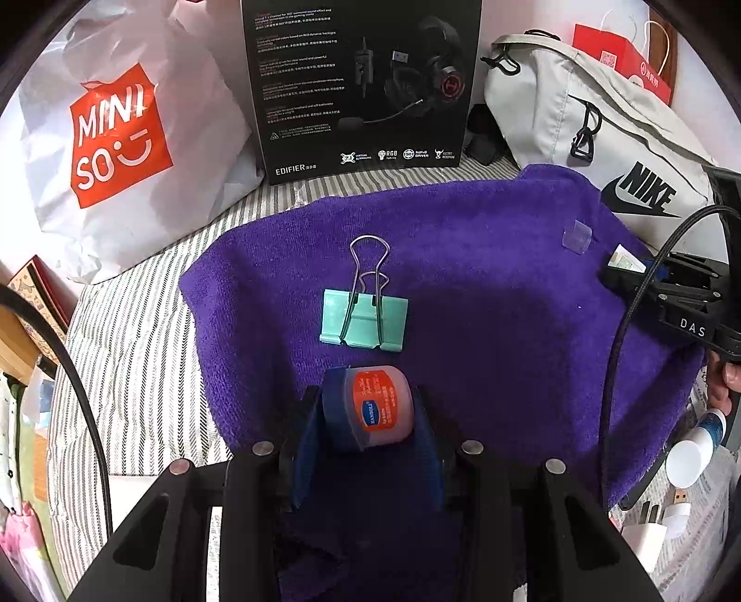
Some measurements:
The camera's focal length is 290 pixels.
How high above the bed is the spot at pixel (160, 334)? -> 0 mm
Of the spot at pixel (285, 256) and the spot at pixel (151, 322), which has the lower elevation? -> the spot at pixel (151, 322)
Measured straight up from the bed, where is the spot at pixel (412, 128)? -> 48 mm
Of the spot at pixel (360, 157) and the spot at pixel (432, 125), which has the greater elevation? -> the spot at pixel (432, 125)
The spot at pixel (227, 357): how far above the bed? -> 35 mm
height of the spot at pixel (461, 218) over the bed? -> 17 mm
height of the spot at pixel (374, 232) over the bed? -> 20 mm
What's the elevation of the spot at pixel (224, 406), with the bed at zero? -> 37 mm
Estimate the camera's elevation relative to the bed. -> 132 mm
